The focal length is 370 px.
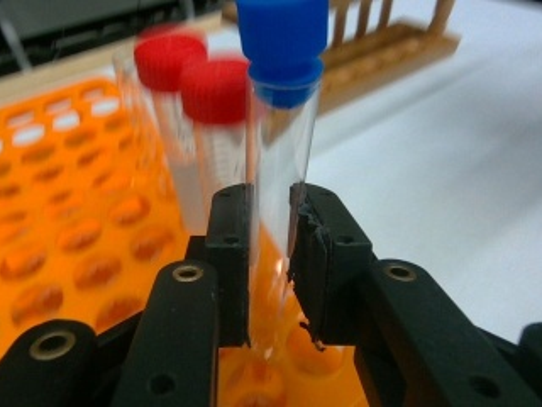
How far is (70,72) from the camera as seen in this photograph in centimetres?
38.5

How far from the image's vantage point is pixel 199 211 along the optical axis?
0.418 ft

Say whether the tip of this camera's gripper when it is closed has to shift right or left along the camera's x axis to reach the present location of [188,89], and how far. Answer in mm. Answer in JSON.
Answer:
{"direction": "left", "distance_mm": 19}

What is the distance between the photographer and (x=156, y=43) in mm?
100

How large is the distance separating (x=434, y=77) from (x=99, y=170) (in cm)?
29.6

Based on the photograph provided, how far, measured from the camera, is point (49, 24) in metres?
1.396

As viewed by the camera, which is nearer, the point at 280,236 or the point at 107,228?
the point at 280,236

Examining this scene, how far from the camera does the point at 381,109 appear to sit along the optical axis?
299mm

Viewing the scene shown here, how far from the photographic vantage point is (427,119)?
0.949 ft

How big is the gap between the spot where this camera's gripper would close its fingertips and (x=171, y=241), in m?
0.048

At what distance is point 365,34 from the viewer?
0.353 meters

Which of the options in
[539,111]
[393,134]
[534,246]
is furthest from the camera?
[539,111]

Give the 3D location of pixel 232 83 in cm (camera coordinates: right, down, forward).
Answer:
(-0.9, -2.8, 8.5)

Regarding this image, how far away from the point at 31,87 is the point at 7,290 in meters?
0.322

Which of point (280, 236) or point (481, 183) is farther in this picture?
point (481, 183)

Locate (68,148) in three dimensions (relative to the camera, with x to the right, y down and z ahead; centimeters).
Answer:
(-10.6, -2.9, 18.3)

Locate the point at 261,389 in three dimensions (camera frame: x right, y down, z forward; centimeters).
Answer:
(-0.3, 5.0, 9.9)

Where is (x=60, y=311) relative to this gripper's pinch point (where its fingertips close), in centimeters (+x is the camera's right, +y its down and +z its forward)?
(-7.2, 3.0, 0.7)

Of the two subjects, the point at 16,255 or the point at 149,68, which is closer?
the point at 149,68

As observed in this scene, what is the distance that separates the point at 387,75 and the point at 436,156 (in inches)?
3.82

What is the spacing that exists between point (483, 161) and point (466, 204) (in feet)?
0.154

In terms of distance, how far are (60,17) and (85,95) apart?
1.545 m

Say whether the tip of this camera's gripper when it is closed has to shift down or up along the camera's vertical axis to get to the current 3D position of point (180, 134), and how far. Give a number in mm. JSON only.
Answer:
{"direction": "up", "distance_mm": 27}

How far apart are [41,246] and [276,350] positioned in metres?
0.103

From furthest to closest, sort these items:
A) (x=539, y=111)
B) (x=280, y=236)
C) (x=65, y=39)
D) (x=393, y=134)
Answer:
(x=65, y=39), (x=539, y=111), (x=393, y=134), (x=280, y=236)

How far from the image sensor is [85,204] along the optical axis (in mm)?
155

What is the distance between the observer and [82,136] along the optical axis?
0.637 feet
